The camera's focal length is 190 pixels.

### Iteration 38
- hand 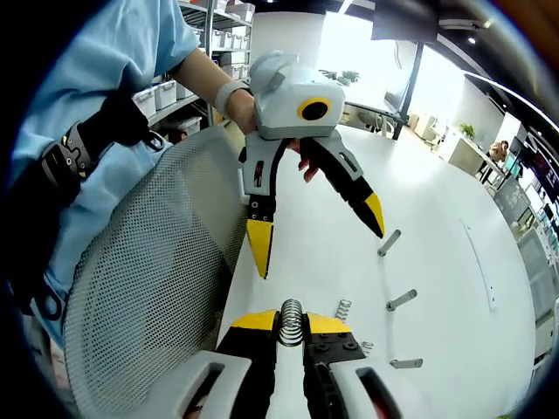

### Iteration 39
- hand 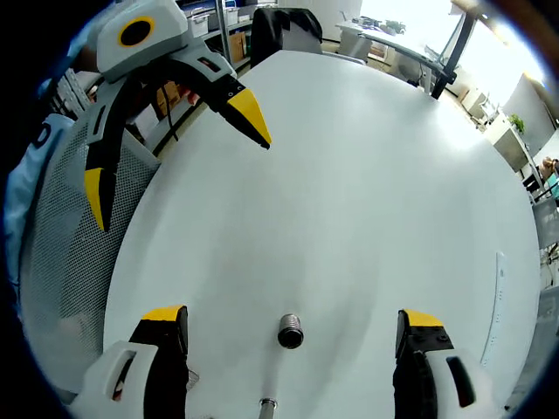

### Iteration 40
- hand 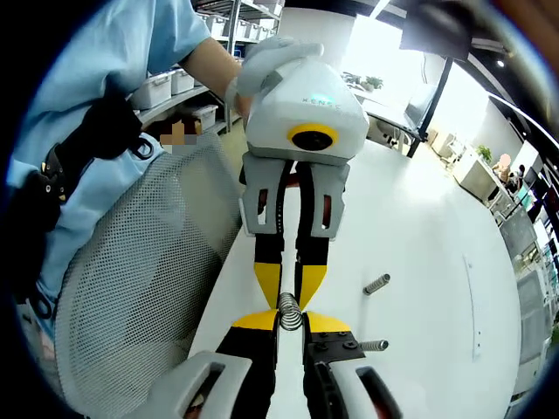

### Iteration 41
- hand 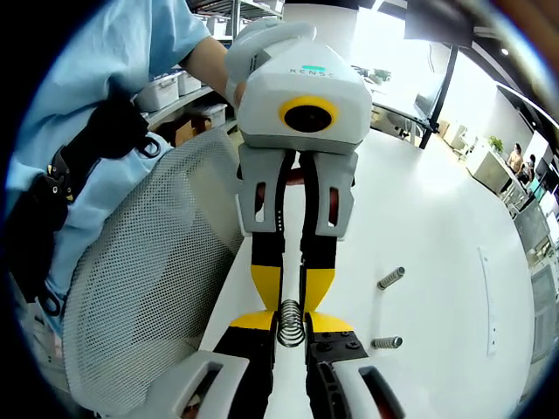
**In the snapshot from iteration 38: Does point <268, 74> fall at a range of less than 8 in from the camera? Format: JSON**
{"value": true}

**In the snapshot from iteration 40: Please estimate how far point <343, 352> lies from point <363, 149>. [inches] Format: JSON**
{"value_in": 24.9}

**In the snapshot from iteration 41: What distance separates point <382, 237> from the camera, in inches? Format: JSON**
{"value_in": 11.9}

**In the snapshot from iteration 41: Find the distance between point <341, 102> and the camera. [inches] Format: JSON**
{"value_in": 2.5}

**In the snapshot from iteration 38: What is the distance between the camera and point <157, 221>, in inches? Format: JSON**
{"value_in": 7.5}

